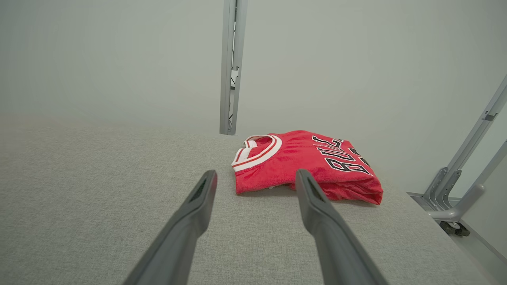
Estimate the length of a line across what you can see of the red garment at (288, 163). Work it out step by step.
Actual size ~ 22.4 cm
Endpoints: (234, 159), (372, 170)
Apparent size = sqrt((372 - 234)**2 + (170 - 159)**2) = 138 px
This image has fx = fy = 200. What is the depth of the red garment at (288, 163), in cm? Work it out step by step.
Distance = focal length * actual size / apparent size = 200 * 22.4 / 138 = 32.5 cm
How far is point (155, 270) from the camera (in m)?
0.056
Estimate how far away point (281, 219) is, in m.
0.262
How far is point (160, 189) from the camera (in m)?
0.276
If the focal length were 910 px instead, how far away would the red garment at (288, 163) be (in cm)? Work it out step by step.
Distance = focal length * actual size / apparent size = 910 * 22.4 / 138 = 147.7 cm
